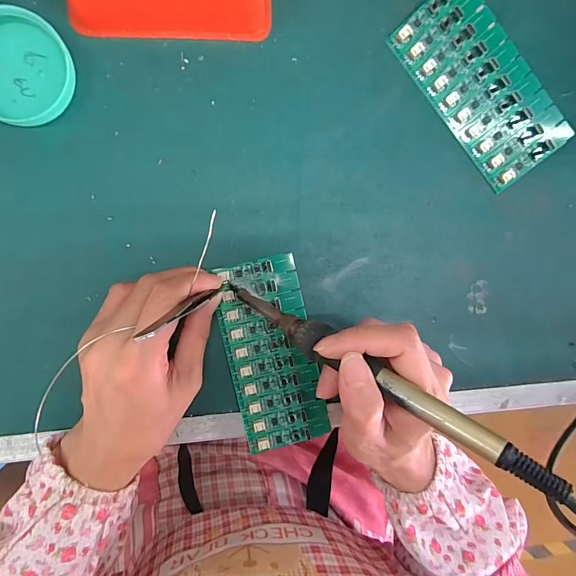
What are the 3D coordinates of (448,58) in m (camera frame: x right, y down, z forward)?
(0.114, -0.164, 0.274)

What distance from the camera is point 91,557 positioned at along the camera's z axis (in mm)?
222

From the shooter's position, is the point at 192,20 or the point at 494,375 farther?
the point at 494,375

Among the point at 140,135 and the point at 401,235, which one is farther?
the point at 401,235

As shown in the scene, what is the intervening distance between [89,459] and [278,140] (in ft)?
0.79

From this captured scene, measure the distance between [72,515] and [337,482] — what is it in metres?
0.28

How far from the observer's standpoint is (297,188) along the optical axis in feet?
0.90

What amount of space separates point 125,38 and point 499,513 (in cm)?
42.8

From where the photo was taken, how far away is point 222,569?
255 mm

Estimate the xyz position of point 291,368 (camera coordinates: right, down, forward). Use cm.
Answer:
(0.2, 6.0, 28.1)

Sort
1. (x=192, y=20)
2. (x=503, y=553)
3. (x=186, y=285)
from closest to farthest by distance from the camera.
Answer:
(x=186, y=285), (x=192, y=20), (x=503, y=553)

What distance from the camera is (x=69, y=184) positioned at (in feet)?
0.83

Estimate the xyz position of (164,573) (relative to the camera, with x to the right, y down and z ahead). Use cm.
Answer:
(-9.3, 21.4, 28.0)

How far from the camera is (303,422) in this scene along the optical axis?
0.28 m

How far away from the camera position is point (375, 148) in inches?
11.04

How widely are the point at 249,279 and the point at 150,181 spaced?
9.7 cm

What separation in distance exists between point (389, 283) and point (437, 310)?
0.04 metres

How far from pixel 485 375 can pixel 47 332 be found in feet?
1.09

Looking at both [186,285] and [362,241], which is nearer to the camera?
[186,285]

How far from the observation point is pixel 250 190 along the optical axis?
27.0cm

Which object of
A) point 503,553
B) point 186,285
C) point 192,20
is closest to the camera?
point 186,285

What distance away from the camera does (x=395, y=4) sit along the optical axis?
0.27m

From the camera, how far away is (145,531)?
14.65 inches
